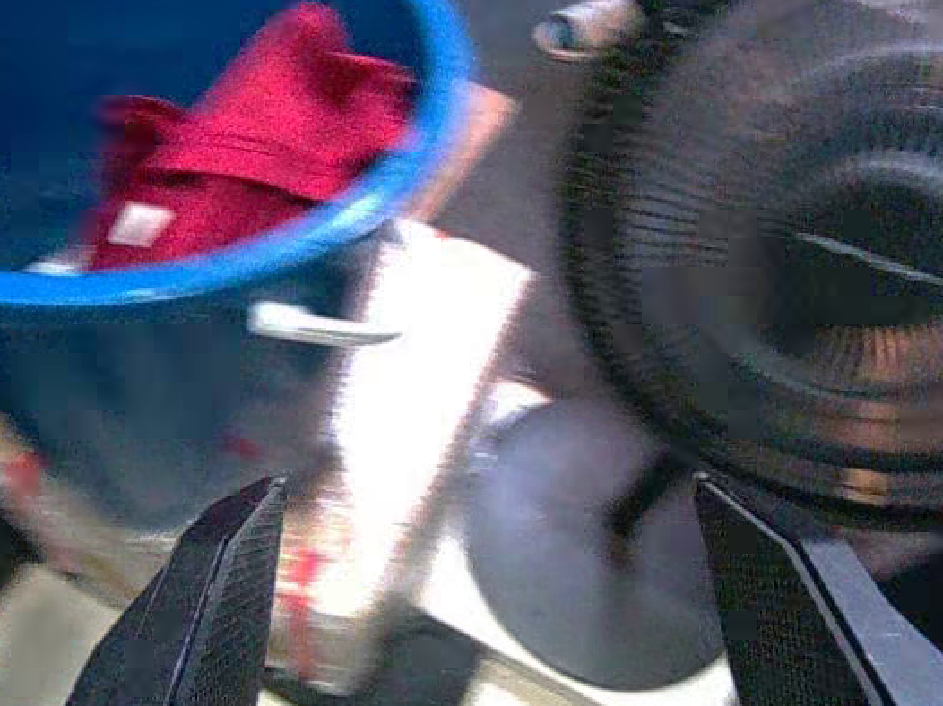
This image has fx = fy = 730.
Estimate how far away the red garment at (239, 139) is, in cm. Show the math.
Physical span ≈ 17.5 cm
Endpoints: (95, 214), (390, 63)
Span in the image = sqrt((390 - 95)^2 + (214 - 63)^2) = 331 px
Depth = focal length * physical span / span in the image = 730 * 17.5 / 331 = 38.6 cm
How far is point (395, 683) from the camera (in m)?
0.710
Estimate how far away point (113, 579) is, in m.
0.614
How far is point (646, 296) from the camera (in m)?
0.451
